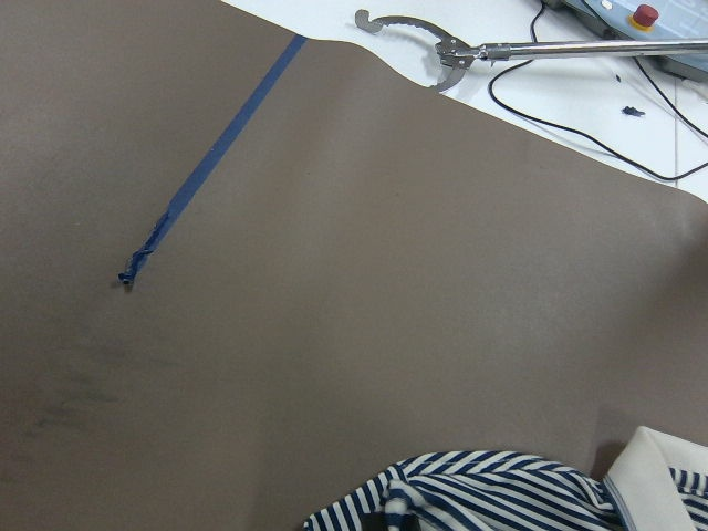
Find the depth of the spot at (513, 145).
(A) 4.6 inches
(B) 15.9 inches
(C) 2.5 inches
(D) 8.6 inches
B
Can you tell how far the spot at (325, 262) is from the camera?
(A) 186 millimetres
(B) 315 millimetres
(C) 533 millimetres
B
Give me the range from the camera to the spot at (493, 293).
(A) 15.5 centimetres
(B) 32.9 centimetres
B
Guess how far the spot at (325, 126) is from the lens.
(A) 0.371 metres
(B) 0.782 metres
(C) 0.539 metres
A
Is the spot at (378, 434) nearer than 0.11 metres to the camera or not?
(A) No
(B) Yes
A
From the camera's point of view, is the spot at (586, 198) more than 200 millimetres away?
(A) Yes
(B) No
A
